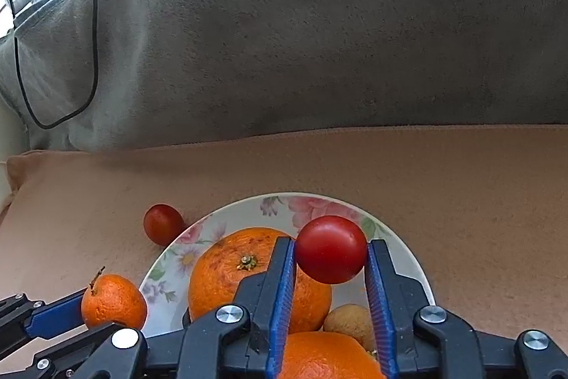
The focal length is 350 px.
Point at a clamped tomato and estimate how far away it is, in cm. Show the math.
Pixel: (331, 249)
Edges: (295, 250), (367, 250)
Size in the image = 367 - 295 = 72 px
Actual size ≈ 2.4 cm
Distance = focal length × actual size / size in the image = 350 × 2.4 / 72 = 11.7 cm
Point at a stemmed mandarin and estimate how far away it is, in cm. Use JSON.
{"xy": [114, 303], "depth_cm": 13.3}
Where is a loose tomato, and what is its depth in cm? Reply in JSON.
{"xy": [162, 224], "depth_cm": 23.1}
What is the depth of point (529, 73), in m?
0.184
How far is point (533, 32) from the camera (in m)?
0.161
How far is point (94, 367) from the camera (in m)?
0.053
